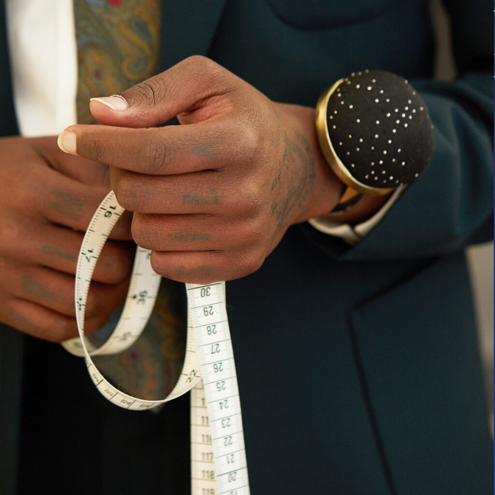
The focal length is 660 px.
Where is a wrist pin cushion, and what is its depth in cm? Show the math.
Pixel: (373, 133)
Opposite edges: (373, 195), (374, 70)
Size in pixels = √((374 - 373)² + (195 - 70)²) = 125 px
Actual size ≈ 6.8 cm
Distance from the camera = focal length × actual size / size in pixels = 660 × 6.8 / 125 = 35.9 cm
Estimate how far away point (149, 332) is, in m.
0.41
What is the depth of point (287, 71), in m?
0.42
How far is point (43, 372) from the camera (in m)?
0.47
